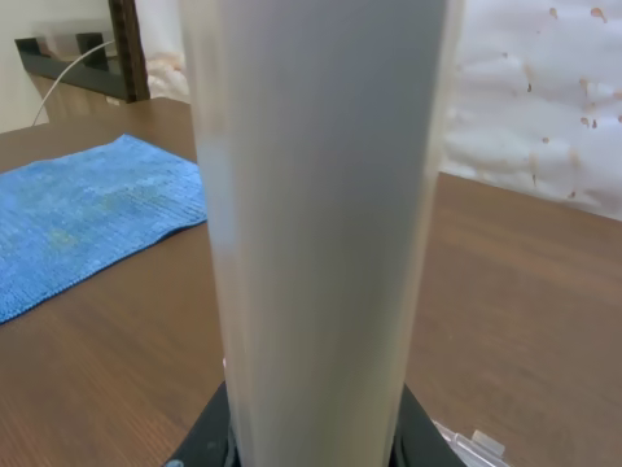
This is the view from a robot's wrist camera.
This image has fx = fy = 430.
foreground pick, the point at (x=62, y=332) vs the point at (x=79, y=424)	the point at (x=79, y=424)
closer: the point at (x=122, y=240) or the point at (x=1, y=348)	the point at (x=1, y=348)
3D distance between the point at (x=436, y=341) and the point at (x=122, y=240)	11.3 inches
